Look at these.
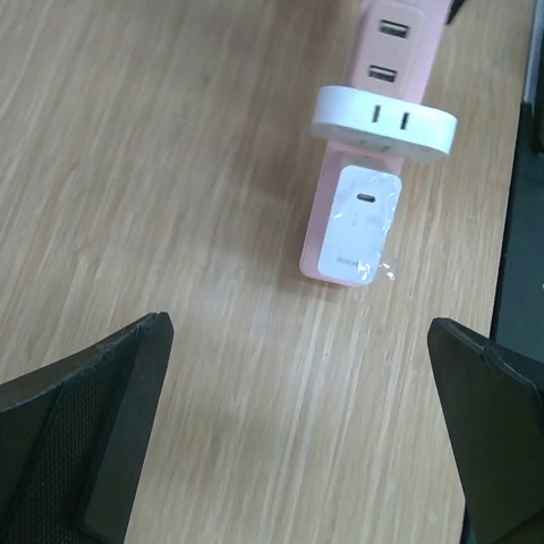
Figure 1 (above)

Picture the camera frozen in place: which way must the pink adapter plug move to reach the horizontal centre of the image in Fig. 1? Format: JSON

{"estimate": "left"}

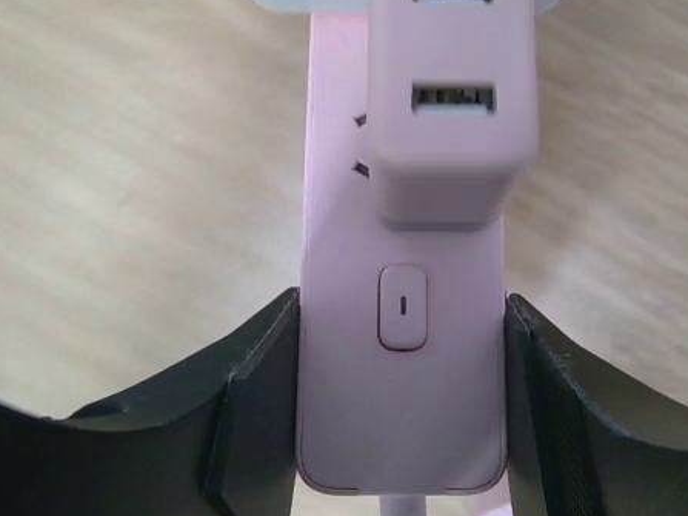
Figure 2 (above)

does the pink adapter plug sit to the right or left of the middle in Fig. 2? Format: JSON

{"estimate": "right"}

